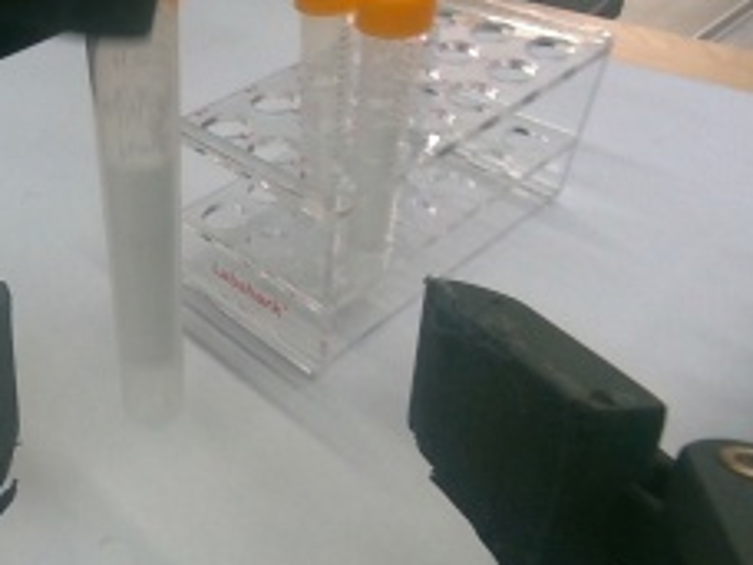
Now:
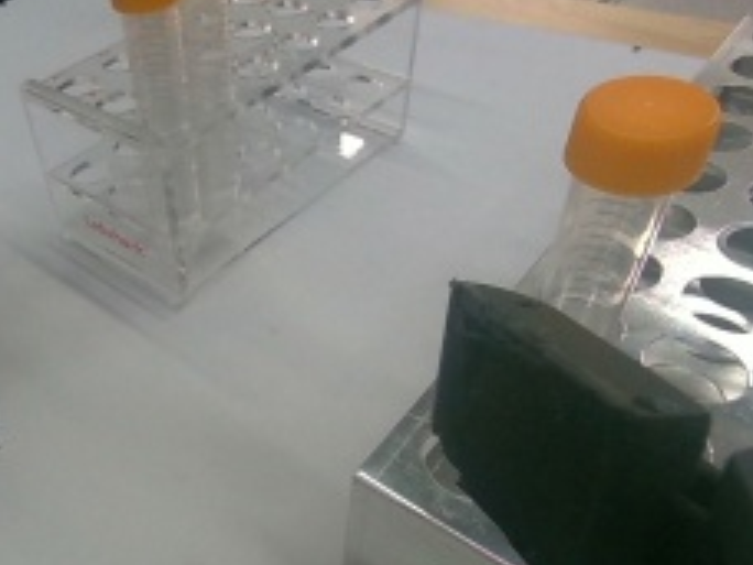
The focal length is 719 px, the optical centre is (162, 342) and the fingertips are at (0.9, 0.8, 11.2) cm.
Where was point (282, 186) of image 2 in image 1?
[436, 251]
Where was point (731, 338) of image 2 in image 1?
out of view
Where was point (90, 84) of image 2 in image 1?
[238, 123]
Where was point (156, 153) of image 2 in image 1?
[313, 210]
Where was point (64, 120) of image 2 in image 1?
[208, 162]
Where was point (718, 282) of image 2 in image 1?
out of view
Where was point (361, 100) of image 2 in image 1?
[522, 157]
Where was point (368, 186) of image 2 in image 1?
[521, 252]
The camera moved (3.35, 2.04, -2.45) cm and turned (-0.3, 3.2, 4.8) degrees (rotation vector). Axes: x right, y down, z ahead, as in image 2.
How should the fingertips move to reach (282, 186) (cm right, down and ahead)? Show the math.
In image 1: (436, 251)
Lens distortion: small
With the camera's turn undone = (436, 251) rotated by (0.3, -3.2, -4.8) degrees = (383, 228)
Disparity in x = 383 - 282 = 101 px
Pixels from centre = 383 - 162 = 221 px
Depth = (focal length · move right - pixels from centre · move ahead) / disparity = (719 · 3.35 - 221 · (-2.45)) / 101 = (2408.65 - (-541.45)) / 101 = 2950.1 / 101 = 29.2 cm
Right of the camera = (x - centre x) · depth / focal length = (282 - 162) · 29.2 / 719 = 4.9 cm
Down from the camera = (y - centre y) · depth / focal length = (186 - 342) · 29.2 / 719 = -6.3 cm
From the fingertips = (right, down, depth) - fingertips = (4.9, -6.3, 29.2) - (0.9, 0.8, 11.2) = (4.0, -7.1, 18.0) cm
Between the fingers? no
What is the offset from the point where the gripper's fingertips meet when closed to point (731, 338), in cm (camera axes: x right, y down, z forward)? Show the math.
In image 1: out of view, so can't triangulate
Estimated depth ≈ 15.0 cm
Right of the camera = (x - centre x) · depth / focal length = (731 - 162) · 15.0 / 719 = 11.9 cm
Down from the camera = (y - centre y) · depth / focal length = (338 - 342) · 15.0 / 719 = -0.1 cm
From the fingertips = (right, down, depth) - fingertips = (11.9, -0.1, 15.0) - (0.9, 0.8, 11.2) = (11.0, -0.9, 3.8) cm
Between the fingers? no
